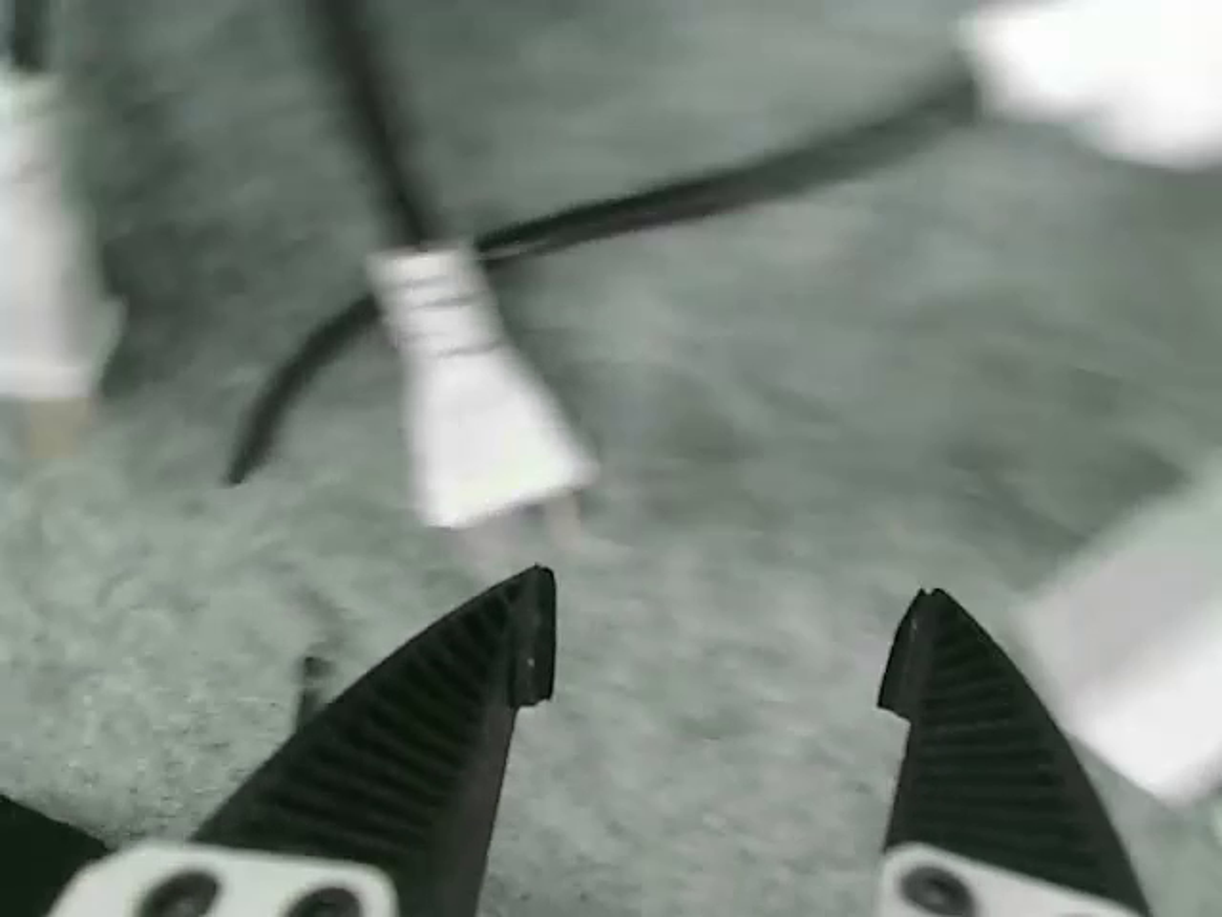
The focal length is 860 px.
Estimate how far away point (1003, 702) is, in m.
0.101
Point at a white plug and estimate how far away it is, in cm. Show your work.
Location: (493, 449)
Edge pixels: (429, 249), (514, 509)
Apparent span = sqrt((514 - 429)^2 + (509 - 249)^2) = 274 px
Physical span ≈ 4.2 cm
Distance from the camera = focal length * physical span / apparent span = 860 * 4.2 / 274 = 13.2 cm
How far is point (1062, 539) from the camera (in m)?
0.148
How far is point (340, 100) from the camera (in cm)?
11.4
